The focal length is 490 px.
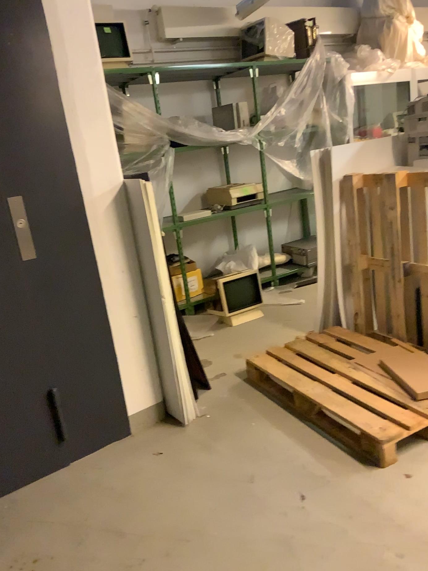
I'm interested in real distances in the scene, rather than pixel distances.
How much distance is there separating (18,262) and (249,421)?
1.50m

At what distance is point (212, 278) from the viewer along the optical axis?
4648 millimetres

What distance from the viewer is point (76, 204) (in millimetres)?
2449

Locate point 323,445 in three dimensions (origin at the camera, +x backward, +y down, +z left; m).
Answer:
(-2.46, 0.79, -0.55)

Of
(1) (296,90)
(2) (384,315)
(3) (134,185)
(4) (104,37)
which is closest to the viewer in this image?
(3) (134,185)

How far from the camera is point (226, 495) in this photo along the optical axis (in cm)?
223

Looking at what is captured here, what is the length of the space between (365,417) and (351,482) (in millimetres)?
352

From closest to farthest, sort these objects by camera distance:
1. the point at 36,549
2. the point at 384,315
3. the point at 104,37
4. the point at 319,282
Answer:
the point at 36,549, the point at 384,315, the point at 319,282, the point at 104,37

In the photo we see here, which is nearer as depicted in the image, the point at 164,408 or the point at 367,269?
the point at 164,408

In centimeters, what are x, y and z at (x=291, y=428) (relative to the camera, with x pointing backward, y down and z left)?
(-265, 77, -41)

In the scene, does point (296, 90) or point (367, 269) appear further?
point (296, 90)

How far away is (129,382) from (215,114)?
9.55 ft

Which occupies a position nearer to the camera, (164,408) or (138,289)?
(138,289)

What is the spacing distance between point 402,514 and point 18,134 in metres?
2.30

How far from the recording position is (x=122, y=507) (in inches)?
88.7

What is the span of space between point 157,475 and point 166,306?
855 millimetres

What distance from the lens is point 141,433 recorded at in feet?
9.20

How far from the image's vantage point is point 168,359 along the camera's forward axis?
2767 millimetres

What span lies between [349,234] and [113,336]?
1785 millimetres

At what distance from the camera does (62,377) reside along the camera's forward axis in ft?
8.34

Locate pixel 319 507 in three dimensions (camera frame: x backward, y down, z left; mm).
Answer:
(-2072, 928, -440)

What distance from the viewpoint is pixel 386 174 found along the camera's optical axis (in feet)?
10.9

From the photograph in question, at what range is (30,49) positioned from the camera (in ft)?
7.28
